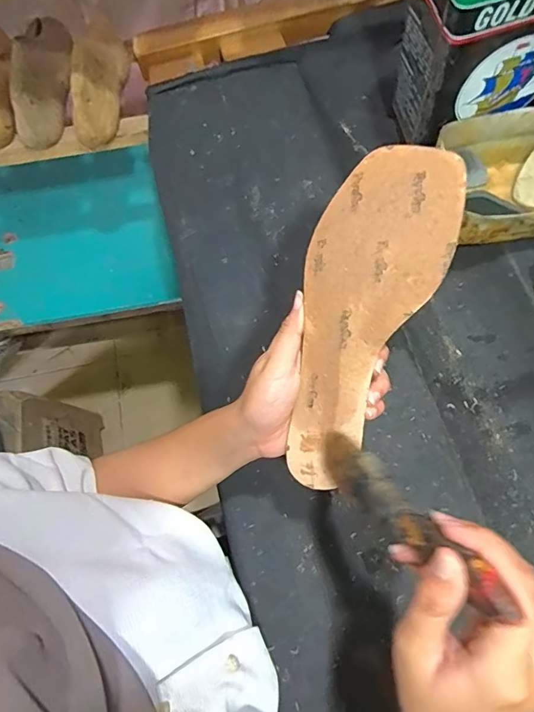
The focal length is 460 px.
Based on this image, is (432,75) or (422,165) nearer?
(422,165)

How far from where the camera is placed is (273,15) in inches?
25.60

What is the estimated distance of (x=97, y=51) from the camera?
0.628 m

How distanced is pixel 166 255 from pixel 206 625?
2.205 feet

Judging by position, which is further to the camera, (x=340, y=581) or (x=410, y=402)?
(x=410, y=402)

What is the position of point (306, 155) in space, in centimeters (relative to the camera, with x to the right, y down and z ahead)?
(5.0, -25.0, 57.6)

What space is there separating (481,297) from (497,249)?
0.055 meters

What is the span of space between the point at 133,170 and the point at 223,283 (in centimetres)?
56.0

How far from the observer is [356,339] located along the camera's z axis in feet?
1.005

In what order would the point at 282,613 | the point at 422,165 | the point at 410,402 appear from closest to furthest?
1. the point at 422,165
2. the point at 282,613
3. the point at 410,402

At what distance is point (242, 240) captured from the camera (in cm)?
54.2

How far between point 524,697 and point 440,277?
21.3 centimetres

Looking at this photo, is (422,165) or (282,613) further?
(282,613)

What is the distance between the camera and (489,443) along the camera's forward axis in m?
0.475

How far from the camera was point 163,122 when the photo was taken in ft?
2.003

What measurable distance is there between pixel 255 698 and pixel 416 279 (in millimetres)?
303

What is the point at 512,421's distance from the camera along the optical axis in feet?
1.575

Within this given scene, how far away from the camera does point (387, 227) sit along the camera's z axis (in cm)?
29.2

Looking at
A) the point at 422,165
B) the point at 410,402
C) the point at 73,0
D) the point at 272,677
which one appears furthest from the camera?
the point at 73,0

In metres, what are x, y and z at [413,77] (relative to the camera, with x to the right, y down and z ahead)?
(0.163, -0.309, 0.513)

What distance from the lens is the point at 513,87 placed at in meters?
0.484

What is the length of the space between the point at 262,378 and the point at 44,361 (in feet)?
4.330

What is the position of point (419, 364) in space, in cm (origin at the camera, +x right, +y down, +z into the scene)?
(15.9, 0.9, 48.3)
